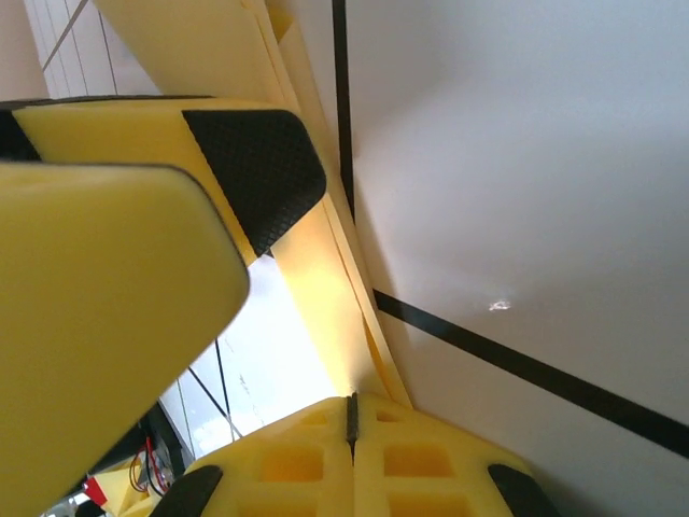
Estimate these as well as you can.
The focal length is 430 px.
is the spot at column 183, row 111 more distant from the lens than the spot at column 211, row 289
Return a boolean.
Answer: true
Quick check: how far is the spot at column 97, row 223 from the spot at column 211, row 289?
Answer: 1.1 centimeters
Relative to the camera, is the spot at column 656, row 25 nearer than the spot at column 458, row 390? Return a boolean.
Answer: true
Which has the larger distance to the camera, the spot at column 97, row 223 or the spot at column 384, row 448?
Answer: the spot at column 384, row 448
Depth estimate for the spot at column 606, row 441, please.
Answer: 5.3 centimeters
